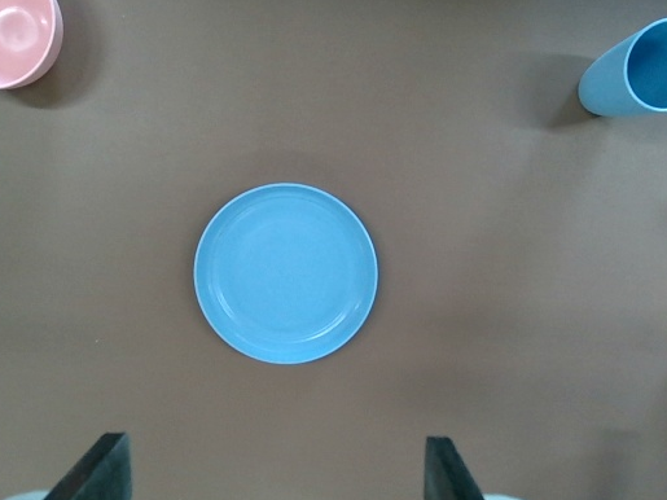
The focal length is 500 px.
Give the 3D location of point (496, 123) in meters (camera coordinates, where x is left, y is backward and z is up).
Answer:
(-0.176, -0.551, 0.136)

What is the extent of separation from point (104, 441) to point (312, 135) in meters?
0.45

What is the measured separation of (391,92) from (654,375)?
448 mm

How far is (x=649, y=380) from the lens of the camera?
23.31 inches

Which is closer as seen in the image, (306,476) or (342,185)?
(342,185)

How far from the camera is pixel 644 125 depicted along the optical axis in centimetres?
55.7

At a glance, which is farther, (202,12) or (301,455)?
(301,455)

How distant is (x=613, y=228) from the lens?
569 mm

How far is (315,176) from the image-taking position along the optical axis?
21.74 inches

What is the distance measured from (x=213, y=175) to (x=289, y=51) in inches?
6.11

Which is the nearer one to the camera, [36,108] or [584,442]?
[36,108]

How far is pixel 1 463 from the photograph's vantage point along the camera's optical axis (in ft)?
1.90

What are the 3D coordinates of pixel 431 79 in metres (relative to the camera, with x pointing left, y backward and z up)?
(-0.105, -0.544, 0.182)

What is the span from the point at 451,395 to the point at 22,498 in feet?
1.76

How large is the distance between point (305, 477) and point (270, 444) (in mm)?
59

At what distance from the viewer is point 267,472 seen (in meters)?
0.59

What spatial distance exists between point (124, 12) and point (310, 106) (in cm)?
21.8

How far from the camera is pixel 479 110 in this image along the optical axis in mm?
549

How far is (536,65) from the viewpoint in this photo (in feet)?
1.79

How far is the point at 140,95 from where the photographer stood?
53.6 cm

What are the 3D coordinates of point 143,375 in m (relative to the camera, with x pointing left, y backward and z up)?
(0.223, -0.572, -0.146)
